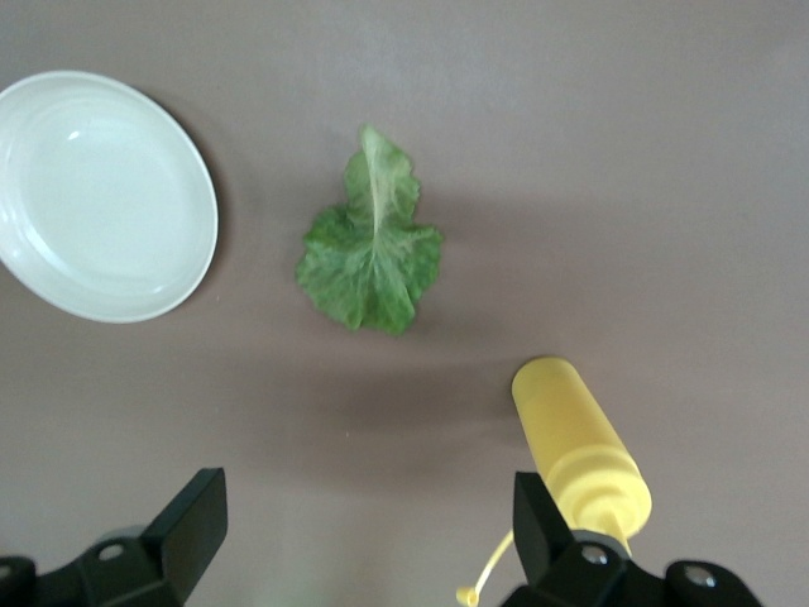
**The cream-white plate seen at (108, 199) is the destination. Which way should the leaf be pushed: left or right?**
left

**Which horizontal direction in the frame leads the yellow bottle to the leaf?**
left

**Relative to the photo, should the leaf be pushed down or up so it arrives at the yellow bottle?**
down

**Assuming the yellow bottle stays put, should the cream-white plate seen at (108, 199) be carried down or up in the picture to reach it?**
down

